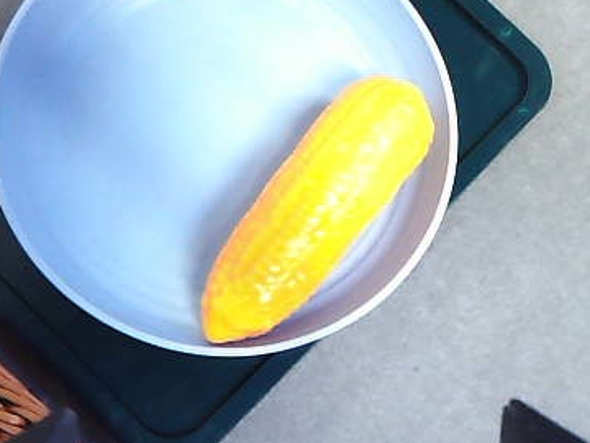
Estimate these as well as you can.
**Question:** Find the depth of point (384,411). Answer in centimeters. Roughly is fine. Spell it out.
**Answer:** thirty-two centimetres

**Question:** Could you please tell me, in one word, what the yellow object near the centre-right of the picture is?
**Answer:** Corn

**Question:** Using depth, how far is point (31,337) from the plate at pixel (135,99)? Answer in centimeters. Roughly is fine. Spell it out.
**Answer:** twelve centimetres

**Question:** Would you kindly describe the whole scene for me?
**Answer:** A yellow ear of corn lies in a round, pale blue dish with a light rim. The dish sits on a dark green, flat board or tray with rounded corners, on a grey surface. Part of something brown and woven shows at the lower left, and dark shapes show along the bottom edge.

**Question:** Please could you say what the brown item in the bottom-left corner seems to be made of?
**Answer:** Woven wicker or similar

